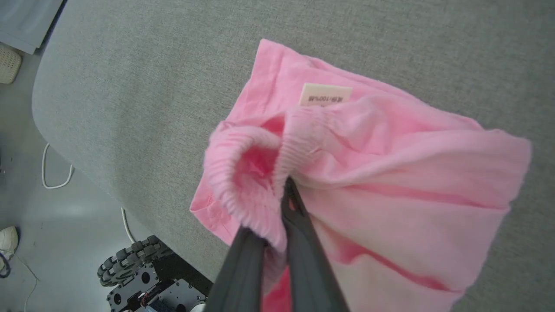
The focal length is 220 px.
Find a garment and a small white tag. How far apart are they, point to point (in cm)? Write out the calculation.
Garment: pixel (407, 176), depth ≈ 13.6 cm
Small white tag: pixel (321, 94), depth ≈ 15.6 cm
Gap across the image ≈ 7.7 cm
Depth gap = 15.6 - 13.6 = 2.0 cm
Total distance = √(gap across the image² + depth gap²) = √(7.7² + 2.0²) = 8.0 cm
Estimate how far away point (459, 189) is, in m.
0.131
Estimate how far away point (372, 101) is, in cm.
14.4
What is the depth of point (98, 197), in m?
0.720
